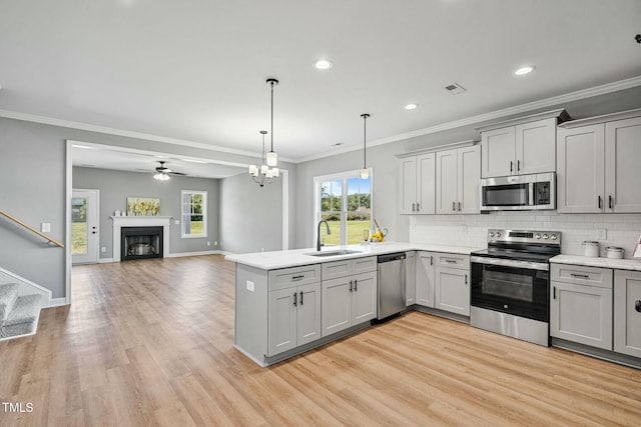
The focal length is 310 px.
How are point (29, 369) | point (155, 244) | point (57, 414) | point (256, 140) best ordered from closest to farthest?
point (57, 414)
point (29, 369)
point (256, 140)
point (155, 244)

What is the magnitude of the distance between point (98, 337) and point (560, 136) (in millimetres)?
5493

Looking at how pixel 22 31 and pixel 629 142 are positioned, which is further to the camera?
pixel 629 142

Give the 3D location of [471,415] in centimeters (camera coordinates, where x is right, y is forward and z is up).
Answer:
(102, 208, -137)

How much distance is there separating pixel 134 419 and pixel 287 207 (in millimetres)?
5596

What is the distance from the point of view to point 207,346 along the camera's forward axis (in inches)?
124

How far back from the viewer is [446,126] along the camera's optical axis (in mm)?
4656

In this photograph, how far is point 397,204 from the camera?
5.25 meters

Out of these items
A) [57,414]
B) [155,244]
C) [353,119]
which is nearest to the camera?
[57,414]

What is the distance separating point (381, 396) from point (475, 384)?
2.64 ft

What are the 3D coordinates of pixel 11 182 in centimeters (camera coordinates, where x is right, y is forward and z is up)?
(-433, 430, 44)

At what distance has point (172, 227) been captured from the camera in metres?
10.0

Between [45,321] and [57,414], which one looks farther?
[45,321]

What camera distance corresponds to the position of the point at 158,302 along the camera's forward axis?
15.6 ft

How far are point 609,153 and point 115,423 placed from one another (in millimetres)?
4736

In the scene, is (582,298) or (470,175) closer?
(582,298)

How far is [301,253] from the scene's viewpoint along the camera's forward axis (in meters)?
3.51

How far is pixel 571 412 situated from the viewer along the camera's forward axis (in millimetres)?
2113

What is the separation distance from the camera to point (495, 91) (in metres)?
3.47

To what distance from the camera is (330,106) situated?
3959 millimetres

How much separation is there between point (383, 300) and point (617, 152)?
9.33ft

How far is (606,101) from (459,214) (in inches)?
76.4

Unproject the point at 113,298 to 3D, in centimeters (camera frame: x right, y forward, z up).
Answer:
(-337, 500, -139)
